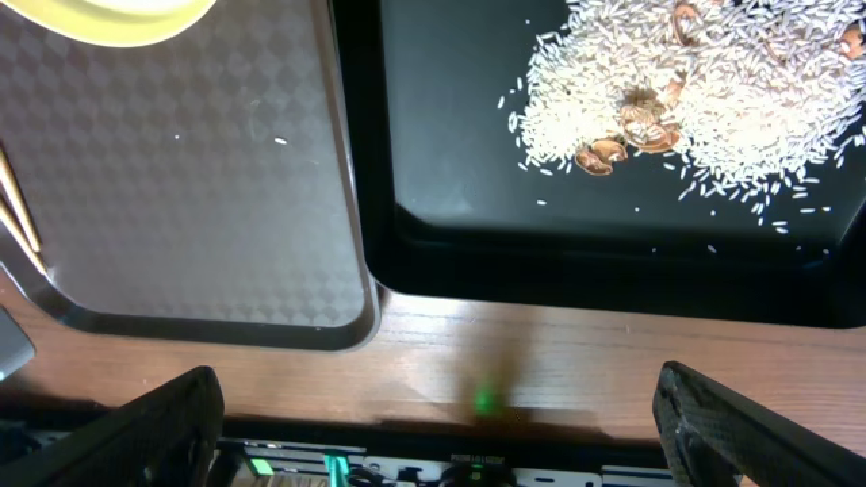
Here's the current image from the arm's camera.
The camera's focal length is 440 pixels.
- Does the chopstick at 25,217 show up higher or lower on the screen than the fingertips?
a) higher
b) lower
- a)
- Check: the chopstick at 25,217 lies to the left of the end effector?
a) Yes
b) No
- a)
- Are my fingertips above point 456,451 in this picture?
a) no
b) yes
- b)
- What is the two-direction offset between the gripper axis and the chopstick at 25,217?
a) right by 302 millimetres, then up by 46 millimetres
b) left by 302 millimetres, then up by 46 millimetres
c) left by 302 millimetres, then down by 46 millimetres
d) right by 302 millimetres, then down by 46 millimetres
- c)
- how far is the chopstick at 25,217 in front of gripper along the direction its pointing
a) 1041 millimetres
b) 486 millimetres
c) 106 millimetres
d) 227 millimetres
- d)
